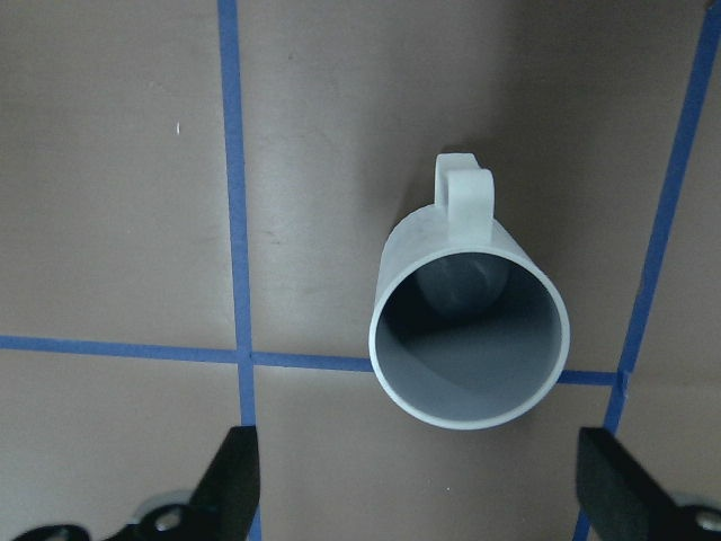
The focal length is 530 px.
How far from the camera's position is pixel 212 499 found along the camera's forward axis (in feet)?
0.34

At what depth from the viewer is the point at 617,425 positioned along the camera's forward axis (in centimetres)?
34.4

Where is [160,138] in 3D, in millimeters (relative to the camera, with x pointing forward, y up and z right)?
(290, 72, -115)

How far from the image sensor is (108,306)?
0.33 metres

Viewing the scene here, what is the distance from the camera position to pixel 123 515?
1.330ft

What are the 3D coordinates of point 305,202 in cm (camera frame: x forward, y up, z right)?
(30.0, 3.8, -3.6)

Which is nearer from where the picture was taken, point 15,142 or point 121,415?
point 15,142

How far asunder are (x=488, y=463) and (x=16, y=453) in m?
0.34

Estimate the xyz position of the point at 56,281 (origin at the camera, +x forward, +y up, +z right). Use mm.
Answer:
(328, -8, -195)

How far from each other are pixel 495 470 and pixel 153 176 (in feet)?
0.96

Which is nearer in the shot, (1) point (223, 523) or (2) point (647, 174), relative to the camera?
(1) point (223, 523)

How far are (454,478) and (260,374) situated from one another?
155 millimetres

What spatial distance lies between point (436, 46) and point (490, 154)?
6.2 cm

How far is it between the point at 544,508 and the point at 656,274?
0.19 m

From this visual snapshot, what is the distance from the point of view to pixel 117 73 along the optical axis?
278mm

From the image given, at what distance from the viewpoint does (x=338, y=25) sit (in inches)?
10.40

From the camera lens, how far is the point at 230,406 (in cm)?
35.9

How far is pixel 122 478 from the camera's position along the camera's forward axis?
390 millimetres

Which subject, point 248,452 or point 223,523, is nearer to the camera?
point 223,523

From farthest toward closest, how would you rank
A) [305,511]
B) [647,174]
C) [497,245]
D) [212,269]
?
[305,511] → [212,269] → [647,174] → [497,245]

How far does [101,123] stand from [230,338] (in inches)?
5.74

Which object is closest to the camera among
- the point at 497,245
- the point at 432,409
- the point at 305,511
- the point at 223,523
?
the point at 223,523

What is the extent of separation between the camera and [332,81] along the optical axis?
27.4cm
